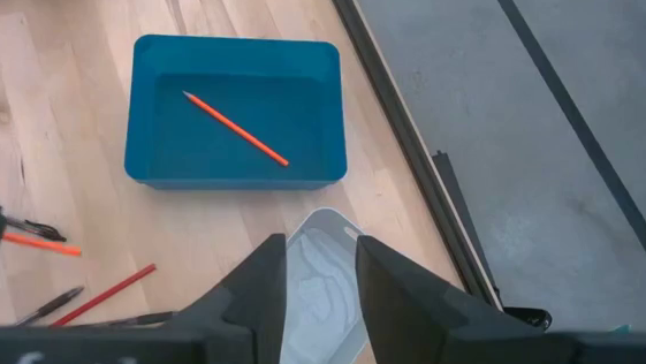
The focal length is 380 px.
At which pixel can you see a white bin, and how far away, in millimetres?
column 318, row 297, 466 mm
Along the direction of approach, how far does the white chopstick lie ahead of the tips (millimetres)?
no white chopstick visible
